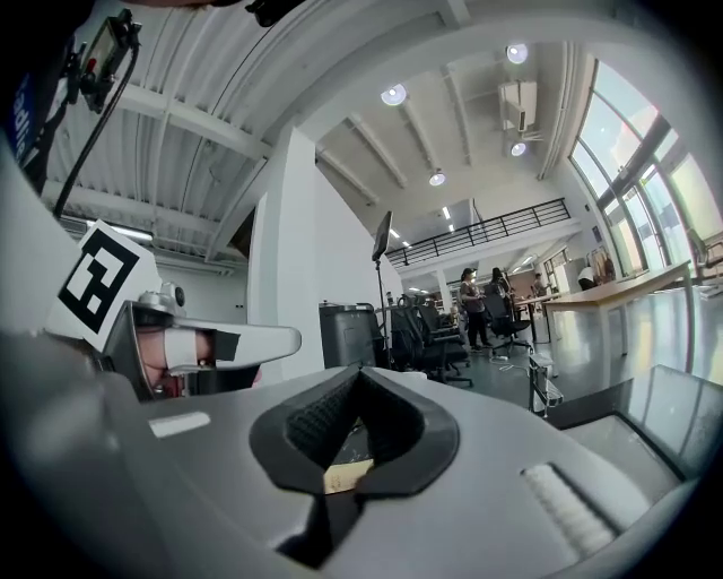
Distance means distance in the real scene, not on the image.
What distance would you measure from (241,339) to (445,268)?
19.306 ft

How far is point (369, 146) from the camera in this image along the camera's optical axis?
4.285 m

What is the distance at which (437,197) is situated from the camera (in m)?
5.485

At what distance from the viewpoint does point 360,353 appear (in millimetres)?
1241

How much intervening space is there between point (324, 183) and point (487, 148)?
17.768 ft

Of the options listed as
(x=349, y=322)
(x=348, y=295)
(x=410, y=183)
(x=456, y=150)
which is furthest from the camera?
(x=410, y=183)

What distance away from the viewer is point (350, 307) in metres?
1.220

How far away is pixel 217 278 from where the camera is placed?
3219 millimetres

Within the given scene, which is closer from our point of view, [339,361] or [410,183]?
[339,361]

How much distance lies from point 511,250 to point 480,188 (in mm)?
2362

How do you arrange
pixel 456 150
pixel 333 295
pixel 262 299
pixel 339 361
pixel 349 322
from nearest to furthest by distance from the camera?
pixel 262 299
pixel 339 361
pixel 349 322
pixel 333 295
pixel 456 150

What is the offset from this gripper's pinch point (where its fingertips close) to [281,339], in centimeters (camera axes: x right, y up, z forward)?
(-5.7, 0.9, 1.7)

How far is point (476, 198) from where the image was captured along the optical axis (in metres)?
4.868

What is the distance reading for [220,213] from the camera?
1.950m

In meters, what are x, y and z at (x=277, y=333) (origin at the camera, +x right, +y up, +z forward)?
(-0.066, -0.038, 0.121)

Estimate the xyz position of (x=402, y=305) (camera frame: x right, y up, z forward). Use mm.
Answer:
(429, -234, 1788)

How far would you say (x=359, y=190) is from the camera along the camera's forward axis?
18.937ft

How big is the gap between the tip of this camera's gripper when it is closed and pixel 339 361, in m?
1.104

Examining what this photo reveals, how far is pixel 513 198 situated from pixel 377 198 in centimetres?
496.0

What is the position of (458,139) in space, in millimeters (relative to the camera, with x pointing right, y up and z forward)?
(2909, 4401, 3866)

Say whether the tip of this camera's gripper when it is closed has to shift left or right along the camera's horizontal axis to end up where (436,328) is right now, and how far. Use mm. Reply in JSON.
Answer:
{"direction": "right", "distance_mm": 1143}

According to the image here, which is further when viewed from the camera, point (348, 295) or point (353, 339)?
point (348, 295)

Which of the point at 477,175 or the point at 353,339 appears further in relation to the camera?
the point at 477,175

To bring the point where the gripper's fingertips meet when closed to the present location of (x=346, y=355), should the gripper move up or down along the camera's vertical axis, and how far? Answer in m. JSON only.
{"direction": "down", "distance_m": 0.439}

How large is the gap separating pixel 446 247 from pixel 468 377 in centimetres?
498.1

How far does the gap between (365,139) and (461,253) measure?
4509mm

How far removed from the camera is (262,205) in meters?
1.599
